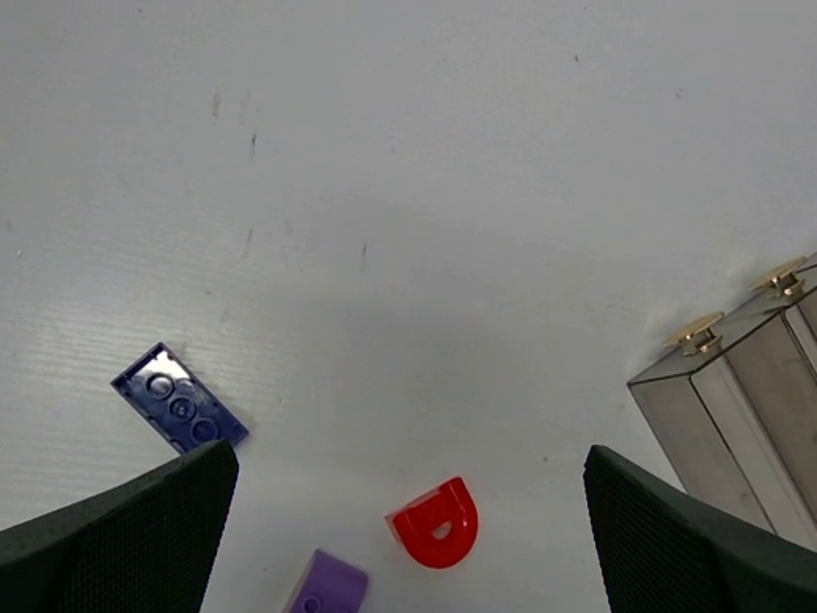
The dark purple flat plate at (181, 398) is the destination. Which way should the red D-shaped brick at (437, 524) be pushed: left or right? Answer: left
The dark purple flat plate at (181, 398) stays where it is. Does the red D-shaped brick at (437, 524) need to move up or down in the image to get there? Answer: up
